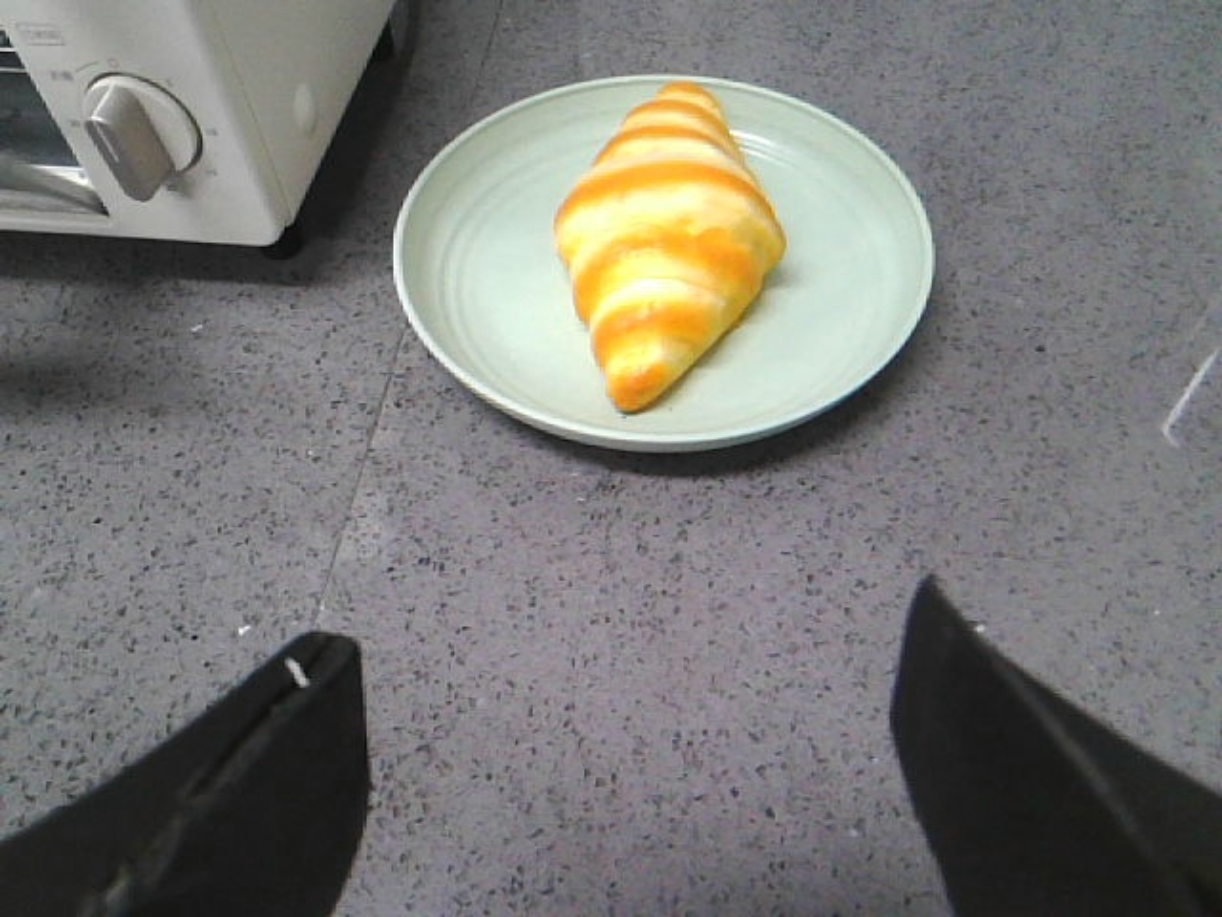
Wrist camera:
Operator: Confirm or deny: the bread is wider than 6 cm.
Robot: Yes.
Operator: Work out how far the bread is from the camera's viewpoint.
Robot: Around 32.2 cm.
